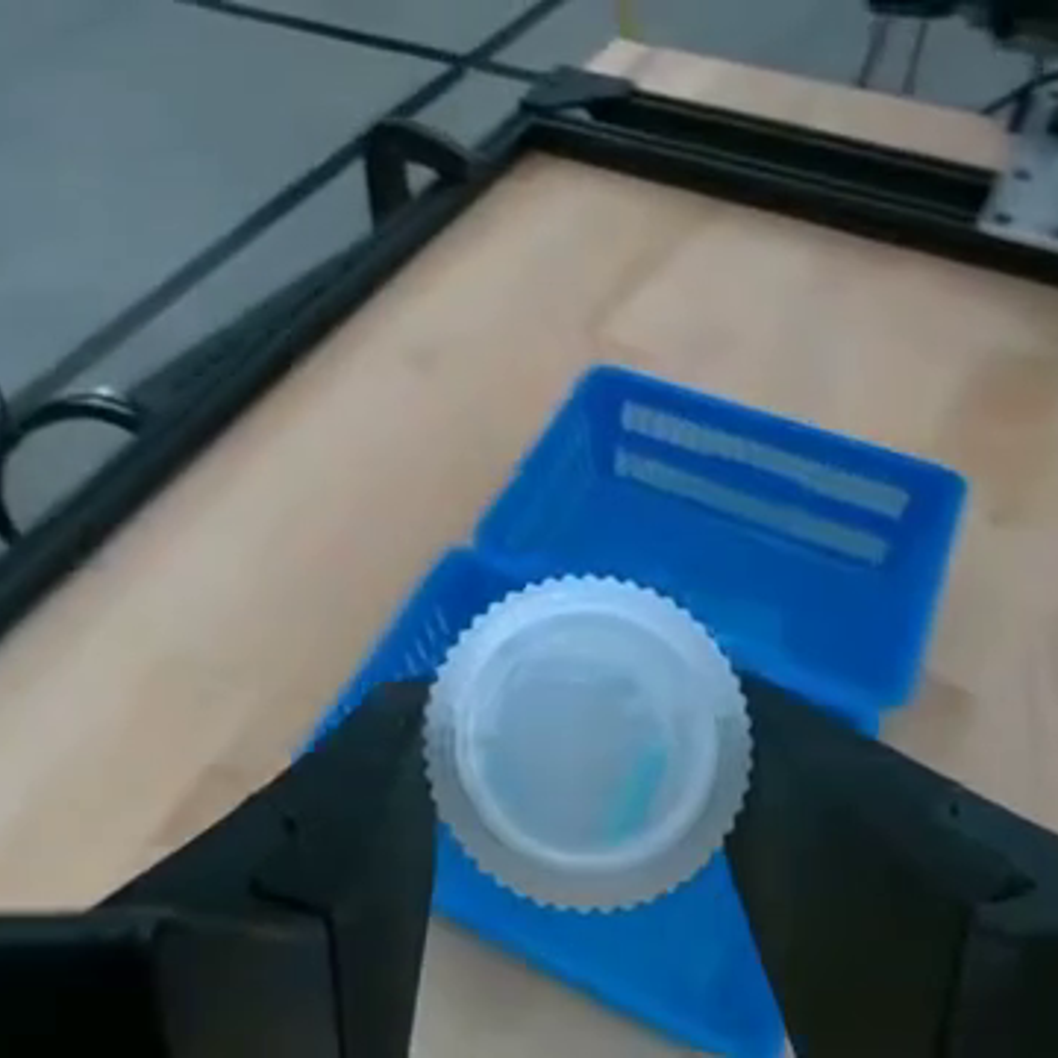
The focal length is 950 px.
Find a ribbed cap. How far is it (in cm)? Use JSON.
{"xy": [586, 736], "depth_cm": 9.1}
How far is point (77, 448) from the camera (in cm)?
162.1
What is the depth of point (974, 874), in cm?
6.1
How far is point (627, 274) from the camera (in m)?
0.534
